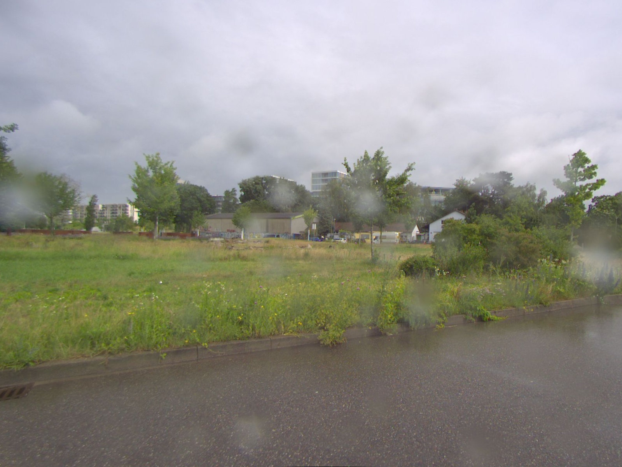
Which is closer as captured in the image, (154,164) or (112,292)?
(112,292)

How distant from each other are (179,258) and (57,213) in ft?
128

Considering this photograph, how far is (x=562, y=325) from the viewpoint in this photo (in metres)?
9.52

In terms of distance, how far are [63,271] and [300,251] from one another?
12.1 meters

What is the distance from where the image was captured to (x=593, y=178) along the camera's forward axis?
1690 cm

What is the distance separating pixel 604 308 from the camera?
33.6 ft

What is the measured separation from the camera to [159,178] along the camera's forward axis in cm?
3036

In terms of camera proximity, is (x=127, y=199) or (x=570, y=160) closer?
(x=570, y=160)

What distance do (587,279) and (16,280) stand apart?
1454 cm

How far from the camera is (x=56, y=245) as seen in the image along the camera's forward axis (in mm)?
17389

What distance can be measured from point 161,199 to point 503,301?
26.5 metres

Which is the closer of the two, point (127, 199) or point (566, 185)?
point (566, 185)

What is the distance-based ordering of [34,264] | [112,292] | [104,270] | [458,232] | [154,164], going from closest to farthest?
[112,292] < [104,270] < [34,264] < [458,232] < [154,164]

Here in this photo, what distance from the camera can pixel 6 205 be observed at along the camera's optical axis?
3414 cm

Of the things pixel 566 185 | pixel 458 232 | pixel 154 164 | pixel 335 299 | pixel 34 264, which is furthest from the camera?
pixel 154 164

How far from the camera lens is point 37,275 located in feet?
33.2

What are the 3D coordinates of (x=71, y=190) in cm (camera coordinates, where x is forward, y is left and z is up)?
(4893, 2951, 509)

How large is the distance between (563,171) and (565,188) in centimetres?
93

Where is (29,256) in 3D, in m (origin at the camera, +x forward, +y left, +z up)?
(16.20, 11.46, -0.89)

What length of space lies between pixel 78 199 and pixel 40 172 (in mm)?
4687

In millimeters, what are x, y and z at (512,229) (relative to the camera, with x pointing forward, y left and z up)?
(15113, -8152, 178)

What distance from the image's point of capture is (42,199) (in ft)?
148

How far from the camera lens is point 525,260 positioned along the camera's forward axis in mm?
12696
